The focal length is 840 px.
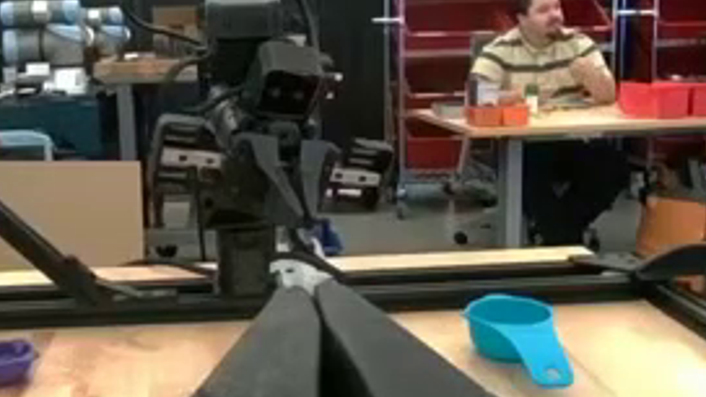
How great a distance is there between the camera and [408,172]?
14.154 feet

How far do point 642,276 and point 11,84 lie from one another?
2.398 metres

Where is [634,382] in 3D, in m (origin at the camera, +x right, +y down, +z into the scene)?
(0.196, 0.130, 0.638)

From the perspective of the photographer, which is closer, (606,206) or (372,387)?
(372,387)

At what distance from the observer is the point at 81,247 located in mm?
2470

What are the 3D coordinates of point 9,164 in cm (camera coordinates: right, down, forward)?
(-102.7, -10.0, 240.7)

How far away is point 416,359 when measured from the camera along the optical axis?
8.5 cm

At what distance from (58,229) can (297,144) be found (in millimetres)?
2022

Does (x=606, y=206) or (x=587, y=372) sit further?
(x=606, y=206)

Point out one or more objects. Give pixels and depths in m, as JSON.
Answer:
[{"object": "person", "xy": [543, 48], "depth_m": 3.451}]

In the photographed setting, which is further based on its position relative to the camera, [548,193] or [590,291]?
[548,193]

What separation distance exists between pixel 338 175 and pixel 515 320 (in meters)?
0.183

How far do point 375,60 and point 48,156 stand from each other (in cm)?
209.0

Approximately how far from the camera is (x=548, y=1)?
3.445 metres

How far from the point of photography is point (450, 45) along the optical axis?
421.0 cm

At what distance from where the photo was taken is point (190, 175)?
1.947 ft

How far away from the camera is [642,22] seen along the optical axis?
4.323 metres

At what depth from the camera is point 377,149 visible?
0.652 m
